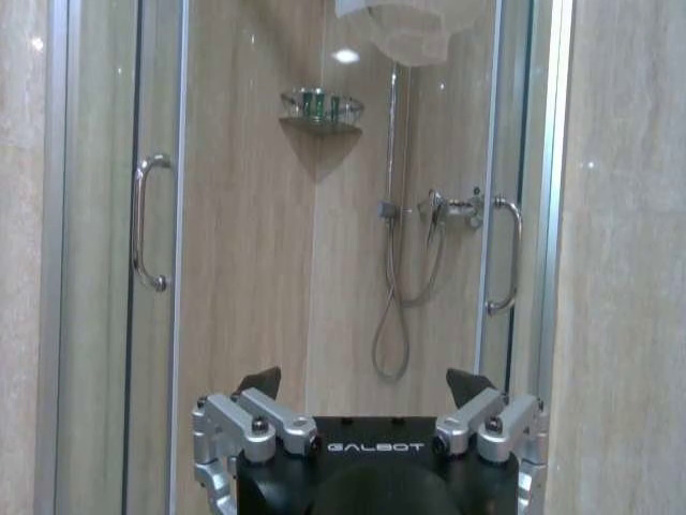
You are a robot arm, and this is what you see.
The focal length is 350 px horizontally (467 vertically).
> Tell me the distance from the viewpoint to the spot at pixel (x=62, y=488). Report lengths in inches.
about 31 inches
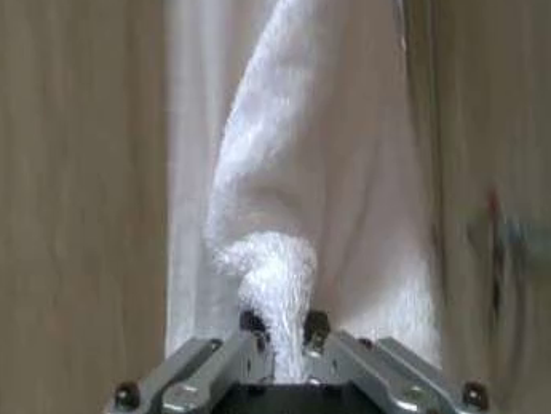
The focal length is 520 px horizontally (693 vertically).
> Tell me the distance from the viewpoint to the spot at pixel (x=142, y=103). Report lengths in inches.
about 31 inches
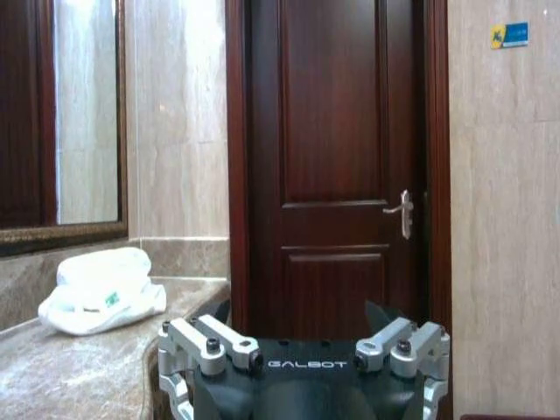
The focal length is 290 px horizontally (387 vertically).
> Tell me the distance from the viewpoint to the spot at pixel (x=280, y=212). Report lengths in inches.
about 48 inches
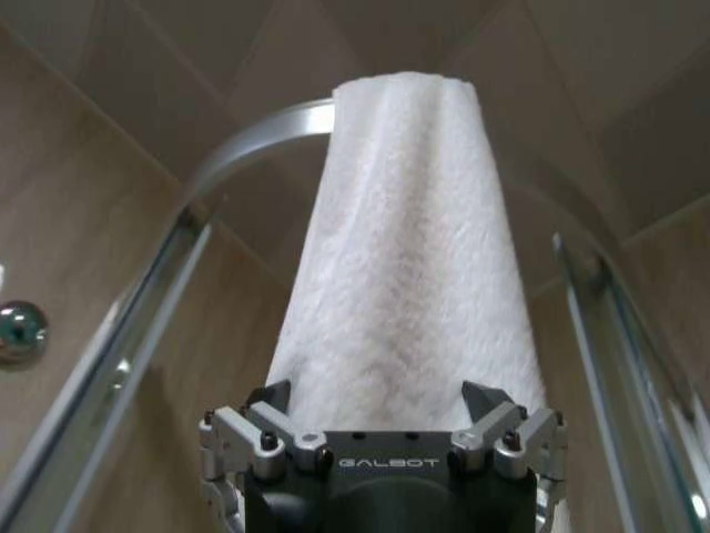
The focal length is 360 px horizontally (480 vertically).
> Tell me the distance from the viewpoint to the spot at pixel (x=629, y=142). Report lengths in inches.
about 32 inches
